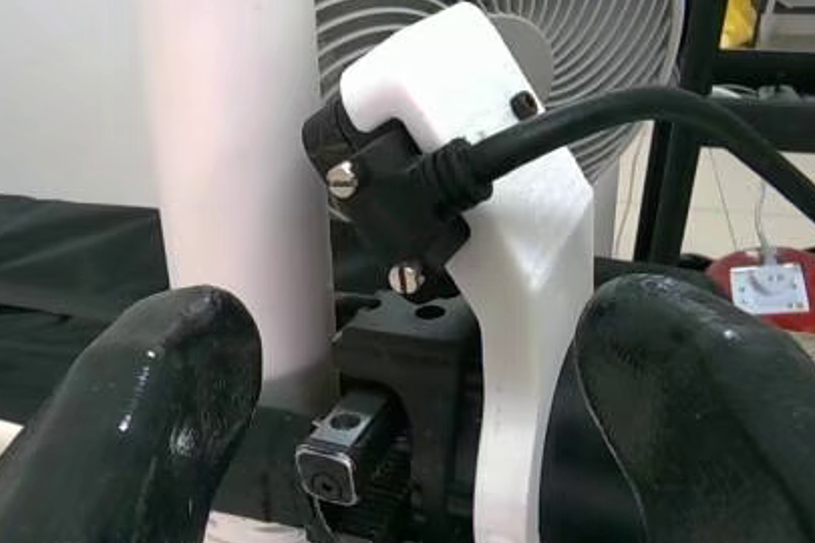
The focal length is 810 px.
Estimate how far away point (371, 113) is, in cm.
13.9
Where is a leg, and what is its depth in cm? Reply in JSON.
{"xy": [222, 45], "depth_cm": 15.8}
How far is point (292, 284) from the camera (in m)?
0.173
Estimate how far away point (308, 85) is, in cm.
17.0
